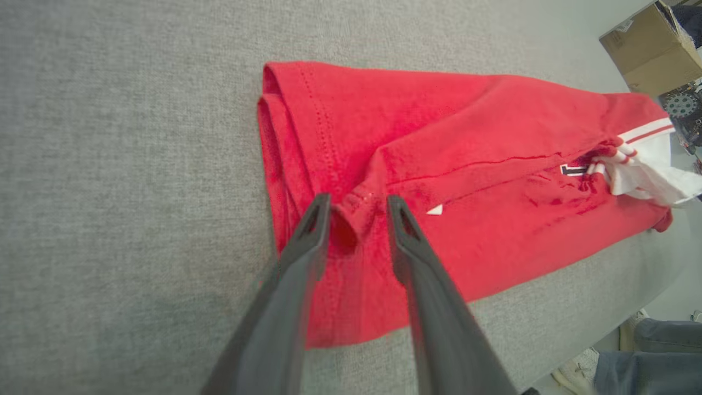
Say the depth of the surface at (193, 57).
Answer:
I'd say 117mm.
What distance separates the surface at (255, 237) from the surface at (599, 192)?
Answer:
Around 297mm.
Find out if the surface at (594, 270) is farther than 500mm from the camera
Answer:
no
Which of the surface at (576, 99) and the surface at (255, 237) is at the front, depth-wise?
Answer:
Looks like the surface at (255, 237).
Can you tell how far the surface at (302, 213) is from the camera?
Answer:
The camera is 117mm from the surface at (302, 213).
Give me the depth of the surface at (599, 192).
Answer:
About 235mm from the camera.
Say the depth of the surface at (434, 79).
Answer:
Depth: 176mm.
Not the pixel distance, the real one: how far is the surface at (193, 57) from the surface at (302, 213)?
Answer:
Looks like 85mm.
